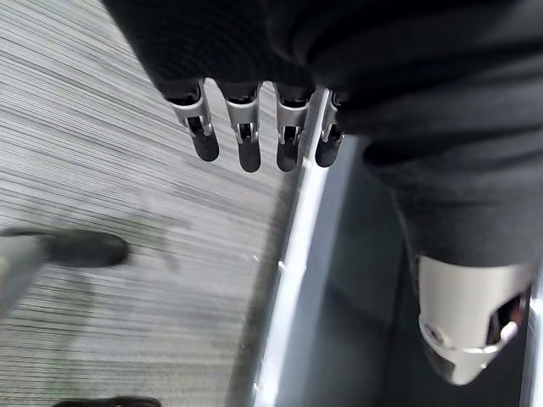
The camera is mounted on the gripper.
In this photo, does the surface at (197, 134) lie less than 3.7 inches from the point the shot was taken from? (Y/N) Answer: N.
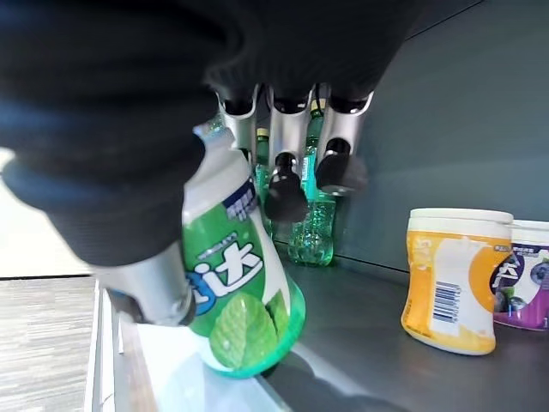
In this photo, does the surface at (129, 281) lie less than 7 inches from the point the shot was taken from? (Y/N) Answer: Y.
